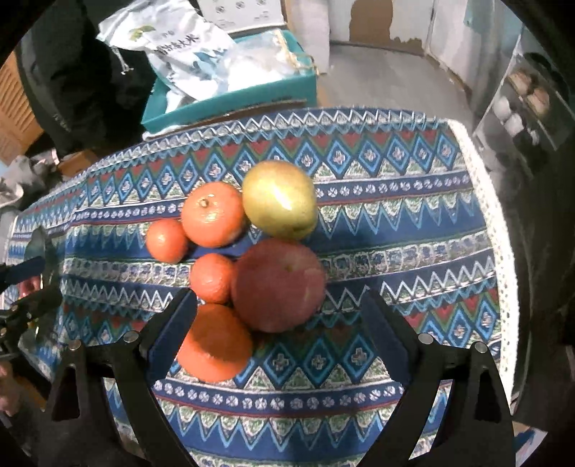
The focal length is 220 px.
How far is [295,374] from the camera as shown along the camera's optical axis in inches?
6.56

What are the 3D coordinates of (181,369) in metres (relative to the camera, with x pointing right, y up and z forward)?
(-0.097, -0.137, 0.176)

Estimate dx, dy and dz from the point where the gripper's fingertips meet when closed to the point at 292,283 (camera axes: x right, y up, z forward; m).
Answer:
(0.008, 0.003, 0.014)

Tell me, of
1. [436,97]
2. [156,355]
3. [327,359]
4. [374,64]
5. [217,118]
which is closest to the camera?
[156,355]

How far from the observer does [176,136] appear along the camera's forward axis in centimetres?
25.8

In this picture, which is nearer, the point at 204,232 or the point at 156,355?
the point at 156,355

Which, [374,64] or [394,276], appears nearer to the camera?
[394,276]

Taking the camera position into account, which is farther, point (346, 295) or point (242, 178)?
point (242, 178)

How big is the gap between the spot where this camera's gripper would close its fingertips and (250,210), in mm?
77

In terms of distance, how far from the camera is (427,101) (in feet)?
2.424

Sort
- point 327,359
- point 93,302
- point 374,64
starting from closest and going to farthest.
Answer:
point 327,359 < point 93,302 < point 374,64

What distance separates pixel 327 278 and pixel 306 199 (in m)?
0.078

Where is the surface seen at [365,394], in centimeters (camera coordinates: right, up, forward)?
(7.7, -14.3, 14.7)

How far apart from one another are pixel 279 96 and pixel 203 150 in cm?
20.2

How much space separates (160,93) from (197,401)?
1.924 ft

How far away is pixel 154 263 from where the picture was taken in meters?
0.224

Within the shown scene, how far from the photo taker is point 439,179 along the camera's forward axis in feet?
0.659

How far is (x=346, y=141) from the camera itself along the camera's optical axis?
232 millimetres

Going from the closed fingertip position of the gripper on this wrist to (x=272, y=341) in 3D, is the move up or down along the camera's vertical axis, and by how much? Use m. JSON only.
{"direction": "down", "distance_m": 0.061}

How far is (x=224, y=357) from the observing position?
0.135 metres

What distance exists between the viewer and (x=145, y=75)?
0.367m

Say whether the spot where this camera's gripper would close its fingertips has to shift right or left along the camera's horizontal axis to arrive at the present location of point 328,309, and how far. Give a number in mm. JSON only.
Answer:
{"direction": "right", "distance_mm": 44}

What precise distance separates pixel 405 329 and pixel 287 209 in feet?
0.377

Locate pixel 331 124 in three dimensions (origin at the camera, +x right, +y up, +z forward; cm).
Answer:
(6.3, 12.7, 23.4)

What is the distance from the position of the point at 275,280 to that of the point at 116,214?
0.251m

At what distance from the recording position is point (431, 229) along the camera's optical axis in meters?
0.190

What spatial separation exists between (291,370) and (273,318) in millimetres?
71
